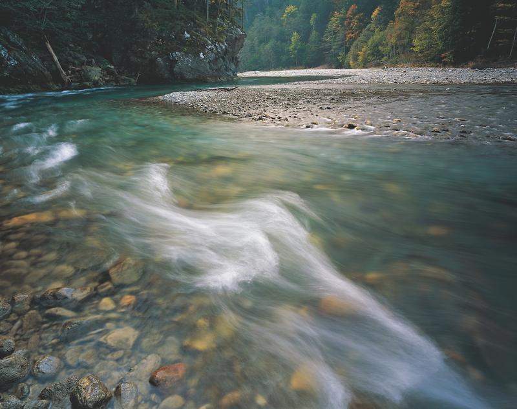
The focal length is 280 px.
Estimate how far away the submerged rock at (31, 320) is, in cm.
150.7
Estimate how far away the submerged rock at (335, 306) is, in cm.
173.7
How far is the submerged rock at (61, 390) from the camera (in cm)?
114.1
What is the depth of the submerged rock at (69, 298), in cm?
166.0
